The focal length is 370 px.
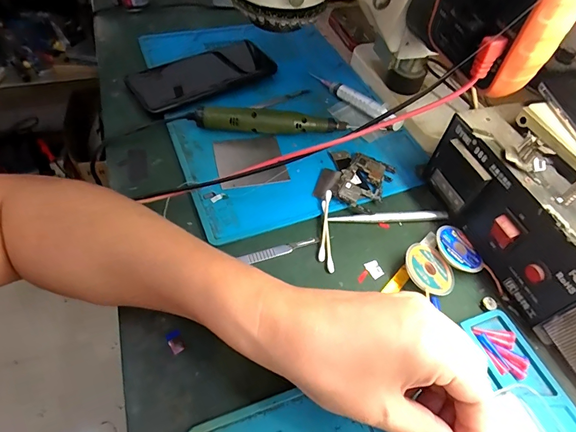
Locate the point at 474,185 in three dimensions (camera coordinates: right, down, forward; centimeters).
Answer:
(15.1, -2.5, 29.6)

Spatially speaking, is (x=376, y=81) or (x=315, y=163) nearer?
(x=315, y=163)

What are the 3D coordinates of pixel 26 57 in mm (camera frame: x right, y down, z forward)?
(-592, -358, 825)

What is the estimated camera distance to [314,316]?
19.0 centimetres

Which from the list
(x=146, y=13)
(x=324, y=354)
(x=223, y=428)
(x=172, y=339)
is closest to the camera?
(x=324, y=354)

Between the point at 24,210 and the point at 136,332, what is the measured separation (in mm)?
112

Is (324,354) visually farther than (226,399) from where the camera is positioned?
No

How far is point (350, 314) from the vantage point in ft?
0.624

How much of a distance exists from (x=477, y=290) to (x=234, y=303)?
21.5 cm

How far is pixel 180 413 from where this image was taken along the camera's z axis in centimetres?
22.8

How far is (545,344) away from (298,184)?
23.6 cm

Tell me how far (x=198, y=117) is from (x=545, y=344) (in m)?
0.365

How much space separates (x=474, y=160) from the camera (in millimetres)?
294

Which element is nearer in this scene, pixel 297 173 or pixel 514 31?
pixel 514 31

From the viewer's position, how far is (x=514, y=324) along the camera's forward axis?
282 millimetres

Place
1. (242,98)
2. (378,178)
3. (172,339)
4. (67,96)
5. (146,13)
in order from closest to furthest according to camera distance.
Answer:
(172,339), (378,178), (242,98), (146,13), (67,96)

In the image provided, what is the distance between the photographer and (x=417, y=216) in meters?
0.338

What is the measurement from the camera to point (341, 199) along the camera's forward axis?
34.1 cm

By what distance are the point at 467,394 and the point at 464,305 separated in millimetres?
123

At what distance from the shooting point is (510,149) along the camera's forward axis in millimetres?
272

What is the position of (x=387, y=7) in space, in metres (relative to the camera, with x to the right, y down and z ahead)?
(0.089, -0.186, 0.326)

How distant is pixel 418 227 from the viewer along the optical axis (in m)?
0.341

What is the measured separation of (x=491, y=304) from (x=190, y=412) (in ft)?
0.776
